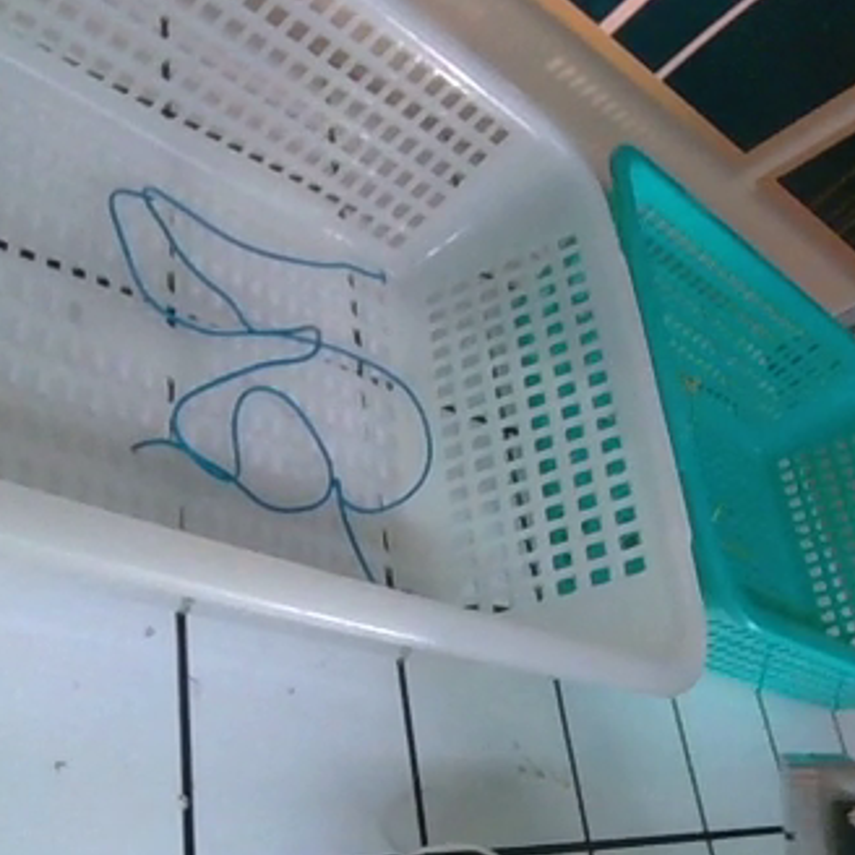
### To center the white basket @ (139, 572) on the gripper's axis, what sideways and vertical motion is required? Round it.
Left by 6 centimetres, down by 5 centimetres.

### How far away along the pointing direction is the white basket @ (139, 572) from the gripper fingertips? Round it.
10 centimetres.

